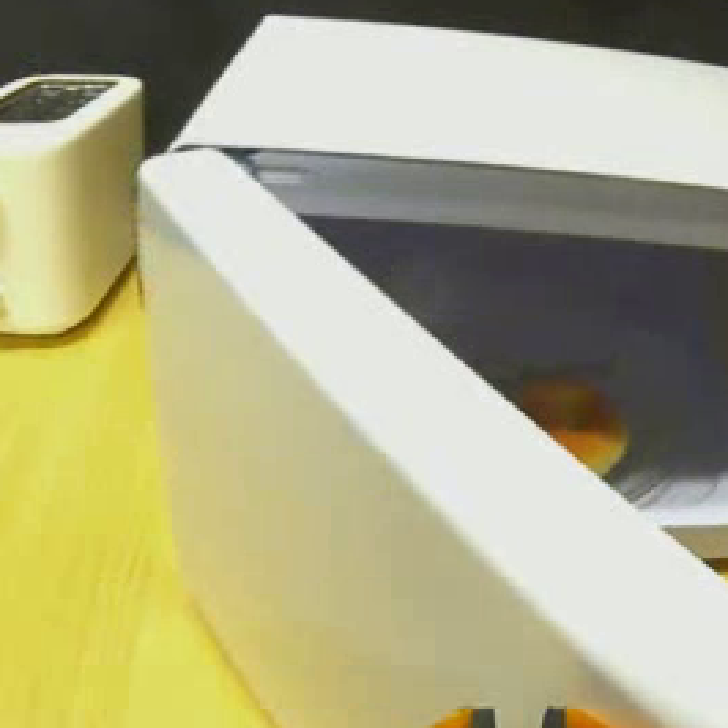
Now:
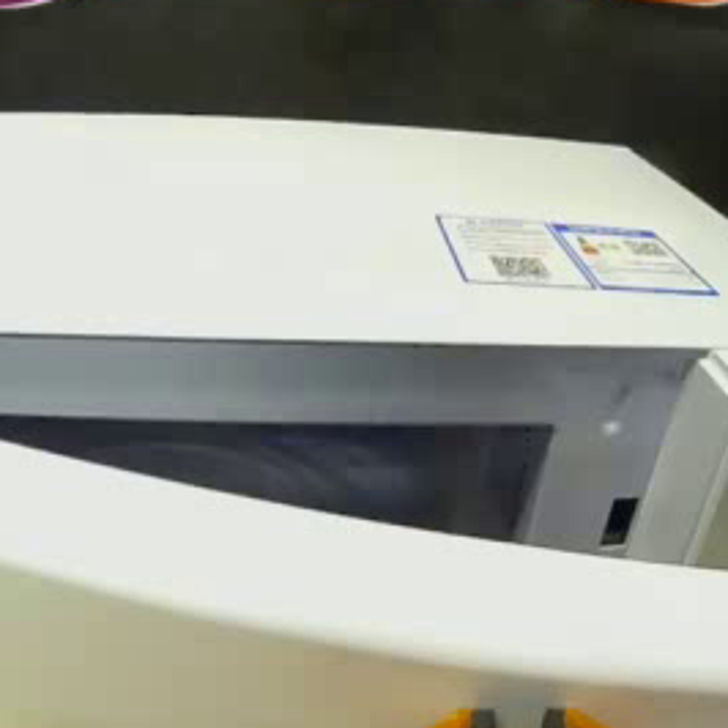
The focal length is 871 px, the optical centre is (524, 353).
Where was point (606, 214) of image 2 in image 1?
out of view
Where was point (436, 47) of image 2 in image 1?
out of view
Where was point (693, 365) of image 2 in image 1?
out of view
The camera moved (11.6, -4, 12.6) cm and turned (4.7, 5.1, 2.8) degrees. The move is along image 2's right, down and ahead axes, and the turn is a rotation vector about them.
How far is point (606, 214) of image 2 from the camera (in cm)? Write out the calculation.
In image 1: out of view, so can't triangulate
Depth ≈ 31.6 cm
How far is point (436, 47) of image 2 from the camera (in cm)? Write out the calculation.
In image 1: out of view, so can't triangulate
Depth ≈ 59.5 cm
